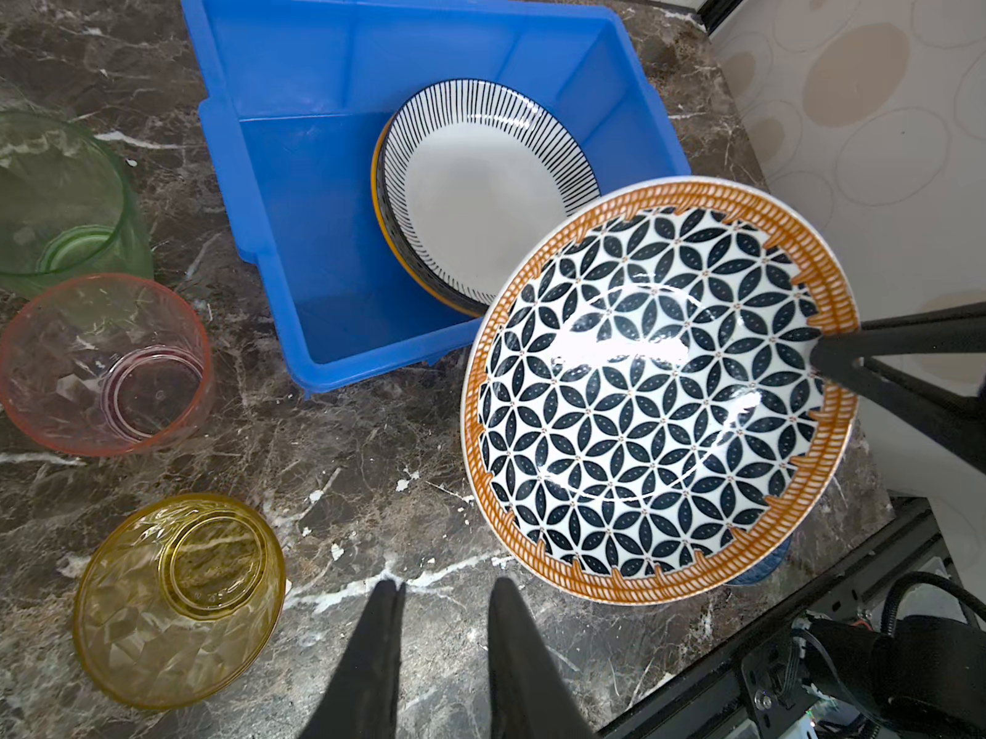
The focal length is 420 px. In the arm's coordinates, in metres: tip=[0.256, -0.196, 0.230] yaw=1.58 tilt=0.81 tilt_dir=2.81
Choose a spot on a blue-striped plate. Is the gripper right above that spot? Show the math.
Blue-striped plate: pixel (490, 191)
Spot straight below the gripper: (335, 535)
Error right in the image ≈ 0.124 m
Error up in the image ≈ 0.283 m
Image right, in the arm's axes = (cos(yaw), sin(yaw)) = (cos(1.58), sin(1.58)) = (-0.009, 1.000)
Image up, in the arm's axes = (-sin(yaw), cos(yaw)) = (-1.000, -0.009)
Move = error right × image right + error up × image up = 0.124 × (-0.009, 1.000) + 0.283 × (-1.000, -0.009) = (-0.284, 0.121) m
New position = tip + move = (0.256, -0.196) + (-0.284, 0.121) = (-0.028, -0.075) m
Length of the move = √((-0.284)² + 0.121²) = 0.309 m
Lined up (within 0.02 m)? 0.309 ≥ 0.02, so no
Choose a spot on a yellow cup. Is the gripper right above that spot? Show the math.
Yellow cup: pixel (178, 601)
Spot straight below the gripper: (335, 535)
Error right in the image ≈ -0.092 m
Error up in the image ≈ -0.033 m
Image right, in the arm's axes = (cos(yaw), sin(yaw)) = (cos(1.58), sin(1.58)) = (-0.009, 1.000)
Image up, in the arm's axes = (-sin(yaw), cos(yaw)) = (-1.000, -0.009)
Move = error right × image right + error up × image up = -0.092 × (-0.009, 1.000) + (-0.033) × (-1.000, -0.009) = (0.034, -0.092) m
New position = tip + move = (0.256, -0.196) + (0.034, -0.092) = (0.290, -0.288) m
Length of the move = √(0.034² + (-0.092)²) = 0.098 m
Lined up (within 0.02 m)? 0.098 ≥ 0.02, so no
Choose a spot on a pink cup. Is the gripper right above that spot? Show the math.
Pink cup: pixel (104, 365)
Spot straight below the gripper: (335, 535)
Error right in the image ≈ -0.150 m
Error up in the image ≈ 0.100 m
Image right, in the arm's axes = (cos(yaw), sin(yaw)) = (cos(1.58), sin(1.58)) = (-0.009, 1.000)
Image up, in the arm's axes = (-sin(yaw), cos(yaw)) = (-1.000, -0.009)
Move = error right × image right + error up × image up = -0.150 × (-0.009, 1.000) + 0.100 × (-1.000, -0.009) = (-0.099, -0.151) m
New position = tip + move = (0.256, -0.196) + (-0.099, -0.151) = (0.157, -0.347) m
Length of the move = √((-0.099)² + (-0.151)²) = 0.181 m
Lined up (within 0.02 m)? 0.181 ≥ 0.02, so no
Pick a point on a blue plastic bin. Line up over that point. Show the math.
Blue plastic bin: pixel (305, 161)
Spot straight below the gripper: (335, 535)
Error right in the image ≈ -0.042 m
Error up in the image ≈ 0.275 m
Image right, in the arm's axes = (cos(yaw), sin(yaw)) = (cos(1.58), sin(1.58)) = (-0.009, 1.000)
Image up, in the arm's axes = (-sin(yaw), cos(yaw)) = (-1.000, -0.009)
Move = error right × image right + error up × image up = -0.042 × (-0.009, 1.000) + 0.275 × (-1.000, -0.009) = (-0.275, -0.044) m
New position = tip + move = (0.256, -0.196) + (-0.275, -0.044) = (-0.019, -0.240) m
Length of the move = √((-0.275)² + (-0.044)²) = 0.278 m
Lined up to begin with (within 0.02 m)? 0.278 ≥ 0.02, so no
